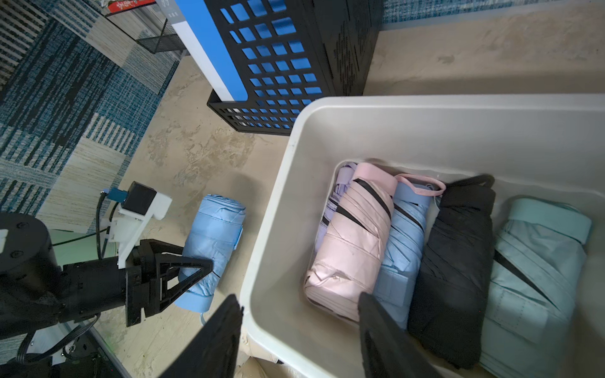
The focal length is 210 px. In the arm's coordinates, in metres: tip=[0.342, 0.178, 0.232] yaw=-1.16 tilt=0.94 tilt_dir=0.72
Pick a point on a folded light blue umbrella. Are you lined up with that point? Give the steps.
Folded light blue umbrella: at (213, 235)
Where the gripper would land if it went straight down: (350, 298)
Error right in the image ~ -0.198 m
Error up in the image ~ 0.073 m
Image right, in the arm's axes = (cos(yaw), sin(yaw)) = (cos(-1.16), sin(-1.16)) = (0.399, -0.917)
Image up, in the arm's axes = (-sin(yaw), cos(yaw)) = (0.917, 0.399)
Move = error right * image right + error up * image up = -0.198 * (0.399, -0.917) + 0.073 * (0.917, 0.399) = (-0.012, 0.211) m
Goal = tip + move = (0.342, 0.178) + (-0.012, 0.211) = (0.330, 0.389) m
Distance to move = sqrt((-0.012)**2 + 0.211**2) = 0.211 m
Lined up (within 0.02 m)? 0.211 >= 0.02, so no
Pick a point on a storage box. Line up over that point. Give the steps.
Storage box: at (425, 108)
Where the gripper would land if it went straight down: (350, 298)
Error right in the image ~ 0.085 m
Error up in the image ~ 0.138 m
Image right, in the arm's axes = (cos(yaw), sin(yaw)) = (cos(-1.16), sin(-1.16)) = (0.399, -0.917)
Image up, in the arm's axes = (-sin(yaw), cos(yaw)) = (0.917, 0.399)
Move = error right * image right + error up * image up = 0.085 * (0.399, -0.917) + 0.138 * (0.917, 0.399) = (0.160, -0.023) m
Goal = tip + move = (0.342, 0.178) + (0.160, -0.023) = (0.502, 0.155) m
Distance to move = sqrt(0.160**2 + (-0.023)**2) = 0.162 m
Lined up to begin with (within 0.02 m)? 0.162 >= 0.02, so no
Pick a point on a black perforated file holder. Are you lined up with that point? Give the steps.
Black perforated file holder: at (295, 65)
Where the gripper would land if it went straight down: (350, 298)
Error right in the image ~ -0.029 m
Error up in the image ~ 0.222 m
Image right, in the arm's axes = (cos(yaw), sin(yaw)) = (cos(-1.16), sin(-1.16)) = (0.399, -0.917)
Image up, in the arm's axes = (-sin(yaw), cos(yaw)) = (0.917, 0.399)
Move = error right * image right + error up * image up = -0.029 * (0.399, -0.917) + 0.222 * (0.917, 0.399) = (0.192, 0.115) m
Goal = tip + move = (0.342, 0.178) + (0.192, 0.115) = (0.534, 0.293) m
Distance to move = sqrt(0.192**2 + 0.115**2) = 0.224 m
Lined up (within 0.02 m)? 0.224 >= 0.02, so no
